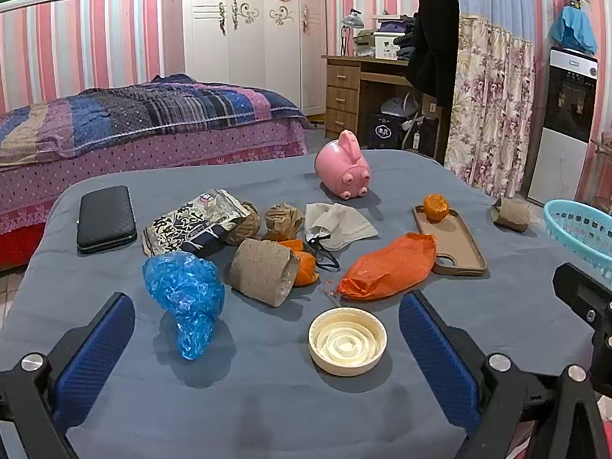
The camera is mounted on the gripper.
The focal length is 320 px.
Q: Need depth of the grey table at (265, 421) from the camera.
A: 7.1 in
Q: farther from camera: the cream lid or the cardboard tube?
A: the cardboard tube
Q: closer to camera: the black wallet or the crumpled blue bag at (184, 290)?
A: the crumpled blue bag
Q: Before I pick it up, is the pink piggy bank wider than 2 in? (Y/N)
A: Y
